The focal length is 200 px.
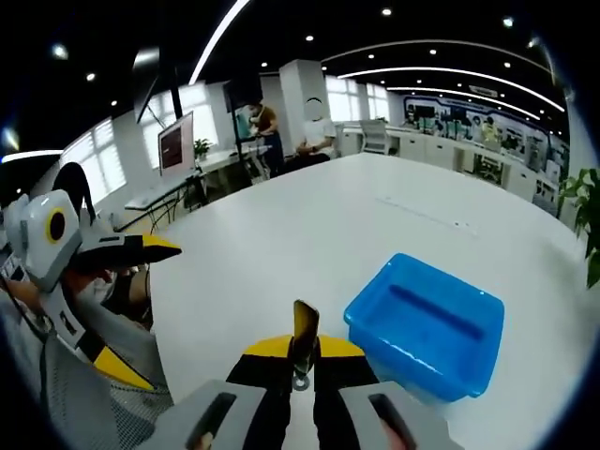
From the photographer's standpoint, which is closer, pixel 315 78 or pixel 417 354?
pixel 417 354

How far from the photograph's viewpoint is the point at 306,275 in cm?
30.7

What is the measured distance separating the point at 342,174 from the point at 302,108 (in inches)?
136.44

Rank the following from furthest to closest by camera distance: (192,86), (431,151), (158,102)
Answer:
(192,86)
(158,102)
(431,151)

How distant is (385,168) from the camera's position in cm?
75.9

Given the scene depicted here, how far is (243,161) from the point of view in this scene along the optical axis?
1.735 metres

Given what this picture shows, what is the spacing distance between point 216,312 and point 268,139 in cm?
249.3

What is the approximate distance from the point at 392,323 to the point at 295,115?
4222 mm

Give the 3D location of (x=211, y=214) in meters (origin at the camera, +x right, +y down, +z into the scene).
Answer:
(-0.290, -0.078, 0.578)

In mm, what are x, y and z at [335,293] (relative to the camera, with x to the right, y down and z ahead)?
(45, 77, 268)

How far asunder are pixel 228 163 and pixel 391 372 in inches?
83.87

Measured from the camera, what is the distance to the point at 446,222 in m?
0.370

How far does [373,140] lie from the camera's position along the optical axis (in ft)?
8.380

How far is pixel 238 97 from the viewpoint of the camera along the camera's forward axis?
4.673ft

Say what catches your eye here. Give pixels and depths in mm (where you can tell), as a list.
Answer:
- container (427, 323): 192 mm
- tweezers (304, 329)

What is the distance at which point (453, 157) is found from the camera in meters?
1.745

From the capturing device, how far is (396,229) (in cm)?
37.8

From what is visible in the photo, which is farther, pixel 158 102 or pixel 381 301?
pixel 158 102
